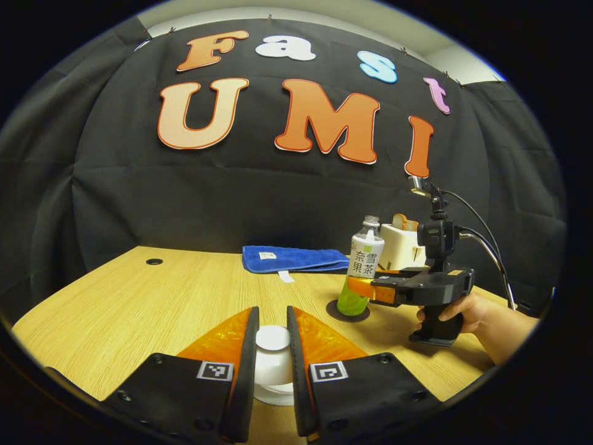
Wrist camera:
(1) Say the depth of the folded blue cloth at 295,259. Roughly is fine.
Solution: About 25 inches.
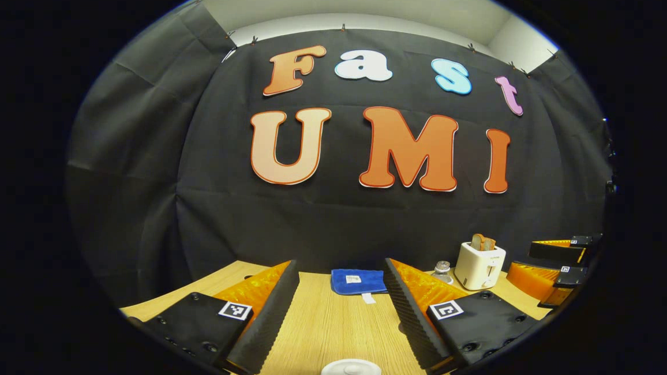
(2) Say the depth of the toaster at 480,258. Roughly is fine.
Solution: About 15 inches.
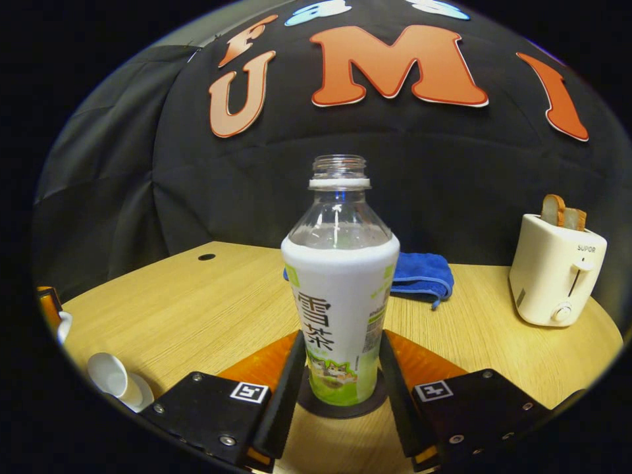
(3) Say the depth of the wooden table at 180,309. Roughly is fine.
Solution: About 11 inches.
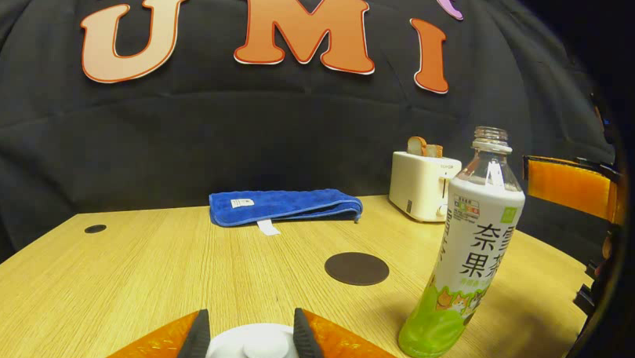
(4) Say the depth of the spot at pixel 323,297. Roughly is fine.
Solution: About 11 inches.
